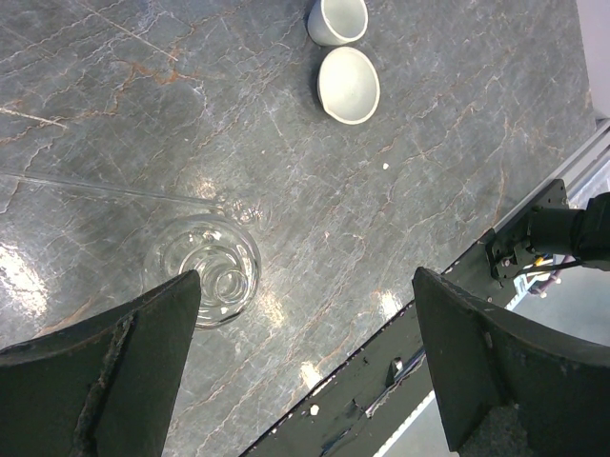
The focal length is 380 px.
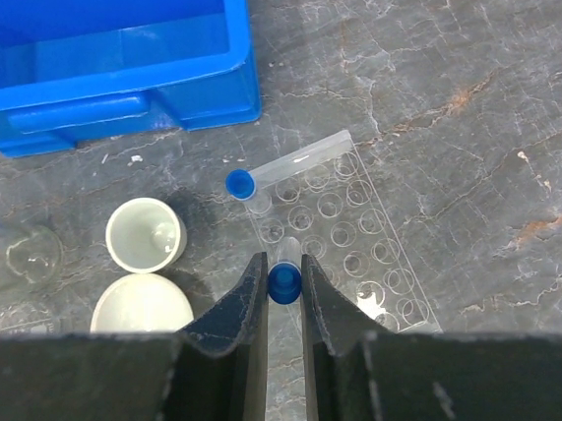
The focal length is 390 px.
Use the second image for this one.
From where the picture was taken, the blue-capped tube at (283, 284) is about 5 inches away.
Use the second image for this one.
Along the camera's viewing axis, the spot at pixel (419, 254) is 10 inches out.
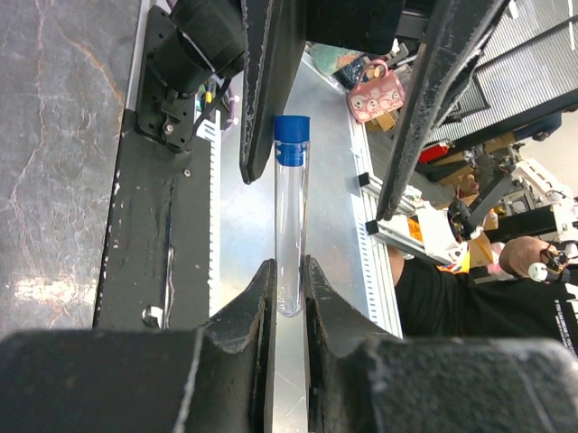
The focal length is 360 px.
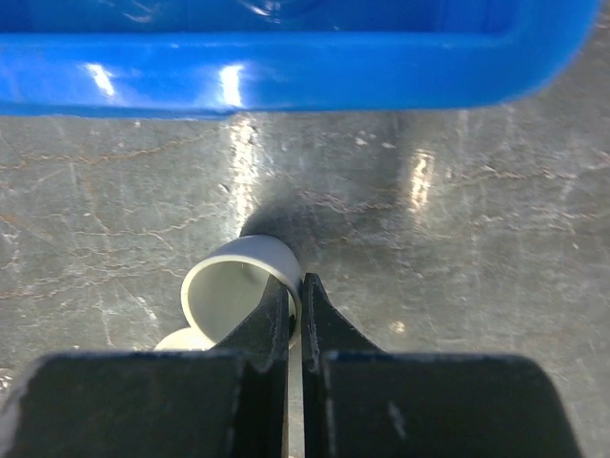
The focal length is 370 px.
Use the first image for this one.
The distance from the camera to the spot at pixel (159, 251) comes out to 11 inches.
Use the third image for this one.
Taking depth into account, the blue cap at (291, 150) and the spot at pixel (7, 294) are 10 inches apart.
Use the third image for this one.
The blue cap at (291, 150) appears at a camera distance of 5 inches.
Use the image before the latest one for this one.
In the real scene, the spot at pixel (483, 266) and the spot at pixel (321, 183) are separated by 115 inches, point to point.
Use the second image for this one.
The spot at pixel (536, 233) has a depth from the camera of 10 inches.
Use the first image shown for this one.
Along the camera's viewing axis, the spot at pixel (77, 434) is 3 inches out.
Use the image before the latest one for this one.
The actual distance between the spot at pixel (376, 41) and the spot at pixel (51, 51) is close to 13 inches.
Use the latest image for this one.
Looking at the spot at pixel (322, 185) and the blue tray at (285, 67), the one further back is the spot at pixel (322, 185).
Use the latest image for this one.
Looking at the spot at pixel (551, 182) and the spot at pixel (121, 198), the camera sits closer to the spot at pixel (551, 182).
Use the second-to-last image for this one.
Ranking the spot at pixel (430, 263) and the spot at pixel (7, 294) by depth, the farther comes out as the spot at pixel (430, 263).
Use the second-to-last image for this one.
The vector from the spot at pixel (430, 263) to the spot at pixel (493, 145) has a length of 154 inches.
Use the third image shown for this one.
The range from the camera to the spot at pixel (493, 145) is 167 inches.
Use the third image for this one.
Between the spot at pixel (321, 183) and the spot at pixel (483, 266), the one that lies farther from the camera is the spot at pixel (483, 266).
